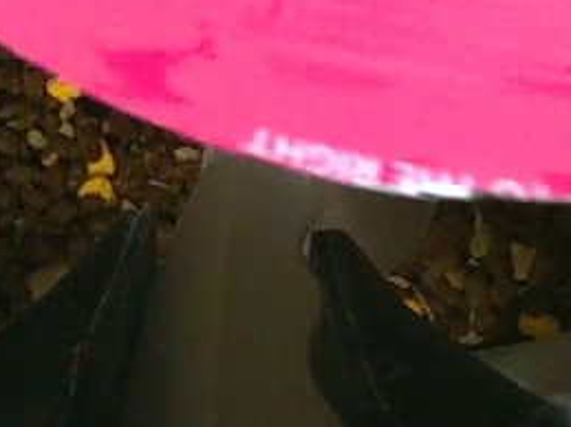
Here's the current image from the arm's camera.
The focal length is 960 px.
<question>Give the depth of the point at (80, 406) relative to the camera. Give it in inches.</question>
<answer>3.2 in or so.</answer>
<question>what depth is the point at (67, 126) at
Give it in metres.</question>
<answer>Depth: 0.246 m.</answer>
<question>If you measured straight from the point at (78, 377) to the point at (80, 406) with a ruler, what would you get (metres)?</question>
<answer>~0.006 m</answer>
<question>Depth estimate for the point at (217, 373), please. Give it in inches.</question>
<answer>Somewhere near 4.6 in.</answer>
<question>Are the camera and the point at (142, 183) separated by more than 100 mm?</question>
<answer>yes</answer>
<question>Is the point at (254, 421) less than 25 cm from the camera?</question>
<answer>yes</answer>
